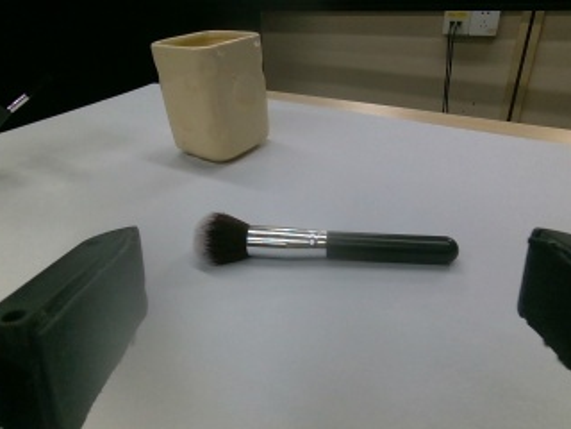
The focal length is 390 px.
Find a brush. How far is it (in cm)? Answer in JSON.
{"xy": [231, 240], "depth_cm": 24.6}
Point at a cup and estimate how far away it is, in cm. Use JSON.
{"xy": [207, 61], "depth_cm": 32.5}
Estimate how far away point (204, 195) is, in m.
0.332
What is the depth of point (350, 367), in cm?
18.4
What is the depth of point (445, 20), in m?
1.299
